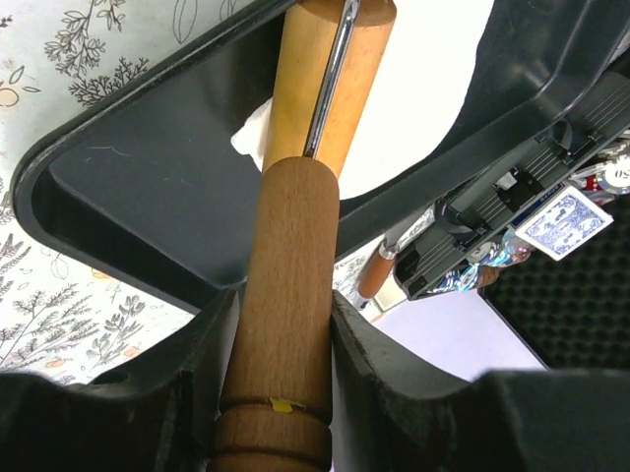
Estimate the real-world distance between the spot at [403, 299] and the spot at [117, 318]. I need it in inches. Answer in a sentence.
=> In the real scene, the spot at [403, 299] and the spot at [117, 318] are separated by 15.1 inches, point to point.
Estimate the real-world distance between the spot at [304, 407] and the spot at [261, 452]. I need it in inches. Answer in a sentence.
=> In the real scene, the spot at [304, 407] and the spot at [261, 452] are separated by 0.6 inches, point to point.
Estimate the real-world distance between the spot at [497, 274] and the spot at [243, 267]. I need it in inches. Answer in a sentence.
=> In the real scene, the spot at [497, 274] and the spot at [243, 267] are separated by 16.3 inches, point to point.
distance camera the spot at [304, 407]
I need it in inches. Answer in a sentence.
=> The camera is separated from the spot at [304, 407] by 3.8 inches.
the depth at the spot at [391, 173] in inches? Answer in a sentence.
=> Seen from the camera, the spot at [391, 173] lies at a depth of 11.9 inches.
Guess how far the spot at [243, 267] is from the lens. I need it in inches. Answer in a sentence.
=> In this image, the depth of the spot at [243, 267] is roughly 13.1 inches.
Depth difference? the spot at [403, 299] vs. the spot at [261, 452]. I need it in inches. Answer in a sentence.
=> The distance from the camera to the spot at [403, 299] exceeds that to the spot at [261, 452] by 19.2 inches.
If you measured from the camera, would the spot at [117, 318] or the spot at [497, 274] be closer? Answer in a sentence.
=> Of the spot at [117, 318] and the spot at [497, 274], the one in front from the camera's view is the spot at [117, 318].
